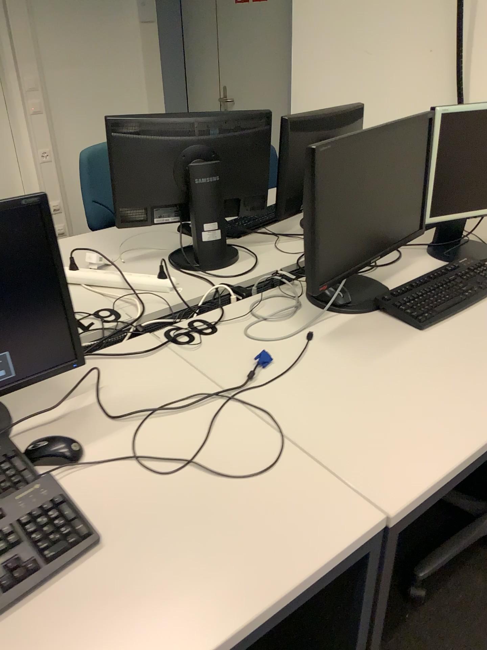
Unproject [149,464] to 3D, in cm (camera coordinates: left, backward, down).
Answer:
(17, -100, 27)

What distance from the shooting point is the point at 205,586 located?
2.55ft

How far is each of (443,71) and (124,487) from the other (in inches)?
83.1

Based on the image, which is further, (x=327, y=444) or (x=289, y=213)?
(x=289, y=213)

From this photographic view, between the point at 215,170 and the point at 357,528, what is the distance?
1217 mm

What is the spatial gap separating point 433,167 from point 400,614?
1300mm

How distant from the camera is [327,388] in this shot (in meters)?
1.20

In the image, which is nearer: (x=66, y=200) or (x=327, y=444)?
(x=327, y=444)

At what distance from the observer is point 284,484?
37.5 inches

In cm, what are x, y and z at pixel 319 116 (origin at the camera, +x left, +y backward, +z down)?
(-29, -204, -76)

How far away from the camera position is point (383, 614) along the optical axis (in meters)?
1.22

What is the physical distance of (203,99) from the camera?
12.8 ft

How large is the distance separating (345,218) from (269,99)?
2.22m

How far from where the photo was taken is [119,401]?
46.2 inches

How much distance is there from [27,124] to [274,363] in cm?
326

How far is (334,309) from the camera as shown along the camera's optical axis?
152cm

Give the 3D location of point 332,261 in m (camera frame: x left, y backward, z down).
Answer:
(-0.24, -1.43, -0.15)

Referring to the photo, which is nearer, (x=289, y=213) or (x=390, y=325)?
(x=390, y=325)

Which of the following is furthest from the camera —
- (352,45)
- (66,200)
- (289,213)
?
(66,200)

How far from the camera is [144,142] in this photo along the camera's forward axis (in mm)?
1694

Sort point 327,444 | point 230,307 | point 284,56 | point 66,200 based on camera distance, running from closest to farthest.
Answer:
point 327,444 → point 230,307 → point 284,56 → point 66,200

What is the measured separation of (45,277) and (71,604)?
1.90 ft

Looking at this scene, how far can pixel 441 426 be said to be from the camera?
1.08m
